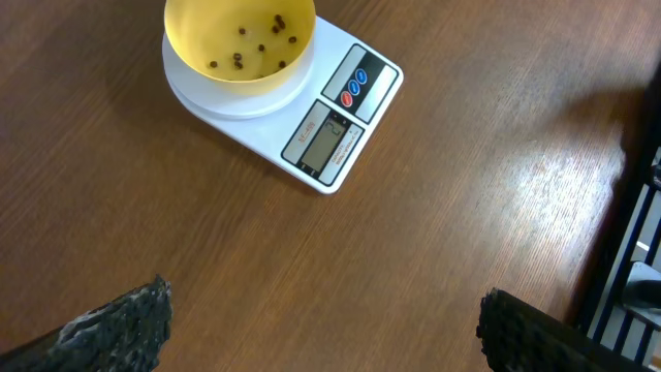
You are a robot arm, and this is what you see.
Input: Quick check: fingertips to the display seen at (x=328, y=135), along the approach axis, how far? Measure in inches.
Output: About 9.4 in along the axis.
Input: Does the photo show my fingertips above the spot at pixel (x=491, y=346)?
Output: Yes.
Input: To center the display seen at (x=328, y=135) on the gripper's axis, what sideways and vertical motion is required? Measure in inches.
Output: It's 0.1 in left and 1.0 in down.
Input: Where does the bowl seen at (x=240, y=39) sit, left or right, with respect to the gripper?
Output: Left, judging by the image.
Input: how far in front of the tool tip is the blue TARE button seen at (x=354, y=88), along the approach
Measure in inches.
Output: 10.6 in forward.
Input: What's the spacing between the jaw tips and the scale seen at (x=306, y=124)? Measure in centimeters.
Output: About 24.2 cm straight-line.
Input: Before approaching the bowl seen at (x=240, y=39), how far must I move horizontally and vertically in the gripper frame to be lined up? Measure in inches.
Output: You'd move 3.3 in left and 2.3 in up.
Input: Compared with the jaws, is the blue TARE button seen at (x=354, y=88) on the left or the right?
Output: That's right.
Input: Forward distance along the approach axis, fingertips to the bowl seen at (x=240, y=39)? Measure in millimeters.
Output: Approximately 267 mm.
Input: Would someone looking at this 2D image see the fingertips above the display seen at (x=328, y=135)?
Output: No.
